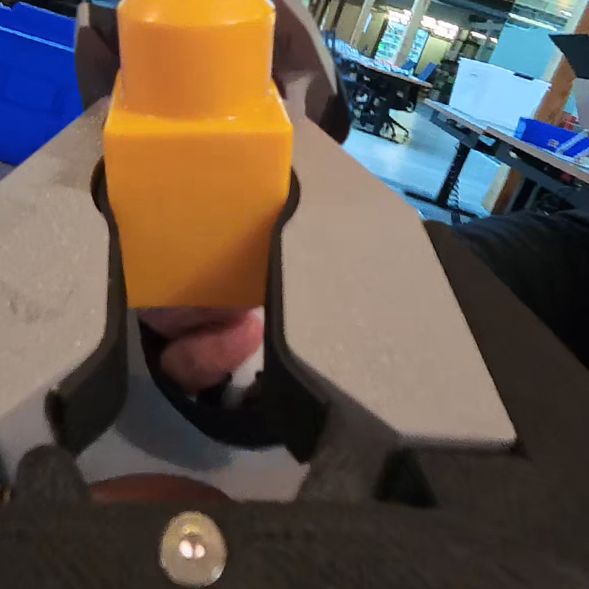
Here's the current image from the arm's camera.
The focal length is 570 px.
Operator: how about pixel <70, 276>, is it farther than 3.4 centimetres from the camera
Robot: yes
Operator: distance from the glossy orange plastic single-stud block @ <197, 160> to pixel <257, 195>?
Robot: about 1.2 centimetres
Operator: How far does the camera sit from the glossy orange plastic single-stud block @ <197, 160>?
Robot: about 8.9 centimetres
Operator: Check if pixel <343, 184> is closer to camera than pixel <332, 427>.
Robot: no
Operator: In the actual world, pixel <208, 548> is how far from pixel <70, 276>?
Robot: about 4.1 centimetres
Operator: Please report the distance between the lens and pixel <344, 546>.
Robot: about 5.8 centimetres
